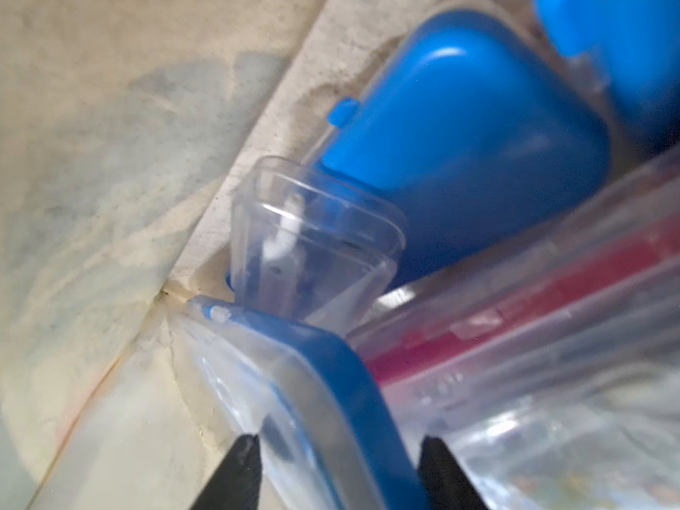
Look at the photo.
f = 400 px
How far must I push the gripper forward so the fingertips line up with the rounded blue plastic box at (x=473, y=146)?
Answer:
1.8 cm.
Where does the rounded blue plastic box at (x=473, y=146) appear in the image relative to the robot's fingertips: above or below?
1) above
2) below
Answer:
1)
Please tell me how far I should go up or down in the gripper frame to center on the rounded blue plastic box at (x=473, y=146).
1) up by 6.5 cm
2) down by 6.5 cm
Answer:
1)
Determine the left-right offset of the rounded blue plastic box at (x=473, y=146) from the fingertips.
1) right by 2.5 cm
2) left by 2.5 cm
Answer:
1)
